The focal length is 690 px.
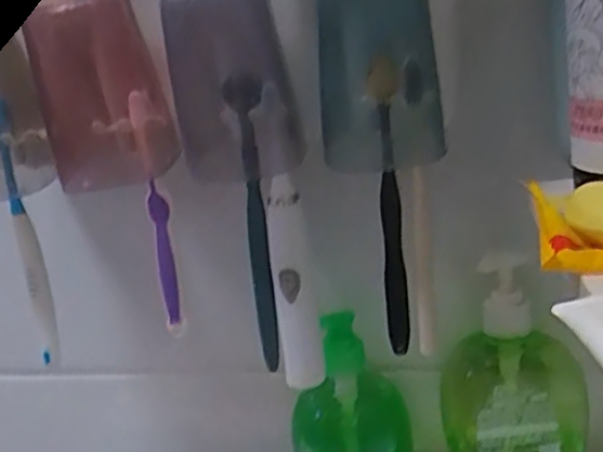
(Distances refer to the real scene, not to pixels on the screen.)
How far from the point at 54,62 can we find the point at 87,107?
0.030 m

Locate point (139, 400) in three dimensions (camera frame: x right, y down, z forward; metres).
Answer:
(-0.135, 0.145, 0.577)

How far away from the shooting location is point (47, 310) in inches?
18.30

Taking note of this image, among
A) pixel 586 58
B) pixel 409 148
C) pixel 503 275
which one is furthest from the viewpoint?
pixel 503 275

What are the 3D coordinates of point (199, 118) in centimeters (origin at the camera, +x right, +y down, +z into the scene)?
(-6.1, -6.5, 41.6)

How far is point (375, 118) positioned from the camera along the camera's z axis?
1.276ft

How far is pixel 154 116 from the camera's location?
39.6cm

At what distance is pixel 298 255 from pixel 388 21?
0.467ft

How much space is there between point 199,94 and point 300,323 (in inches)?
5.92

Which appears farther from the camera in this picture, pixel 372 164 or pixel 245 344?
pixel 245 344

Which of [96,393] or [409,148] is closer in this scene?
[409,148]

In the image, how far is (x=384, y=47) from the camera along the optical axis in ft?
1.217

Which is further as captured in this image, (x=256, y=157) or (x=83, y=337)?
(x=83, y=337)

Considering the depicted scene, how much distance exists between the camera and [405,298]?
0.424m

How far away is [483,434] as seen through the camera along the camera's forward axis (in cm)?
46.6

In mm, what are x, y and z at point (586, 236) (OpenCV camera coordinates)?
(112, 4, 273)

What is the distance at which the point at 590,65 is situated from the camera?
30.8 centimetres

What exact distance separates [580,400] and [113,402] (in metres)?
0.365

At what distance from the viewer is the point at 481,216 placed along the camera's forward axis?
0.527 metres

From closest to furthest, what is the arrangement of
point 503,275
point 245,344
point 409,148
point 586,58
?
point 586,58 → point 409,148 → point 503,275 → point 245,344

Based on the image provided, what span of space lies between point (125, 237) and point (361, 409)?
0.721ft

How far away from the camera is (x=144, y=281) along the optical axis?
0.545 m

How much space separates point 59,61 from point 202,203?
0.123 metres
